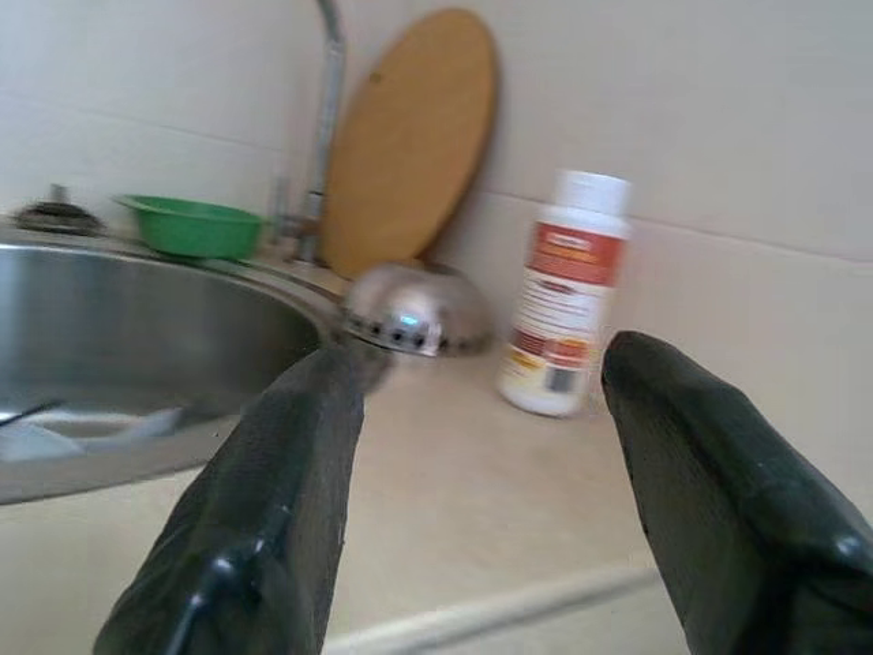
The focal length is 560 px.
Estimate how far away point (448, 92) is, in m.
0.527
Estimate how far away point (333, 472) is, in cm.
7.5
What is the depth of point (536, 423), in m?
0.308
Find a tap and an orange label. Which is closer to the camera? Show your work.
Tap: pixel (302, 225), depth: about 60.0 cm
Orange label: pixel (568, 253), depth: about 30.7 cm
Comparison: 30.7 < 60.0
Answer: orange label
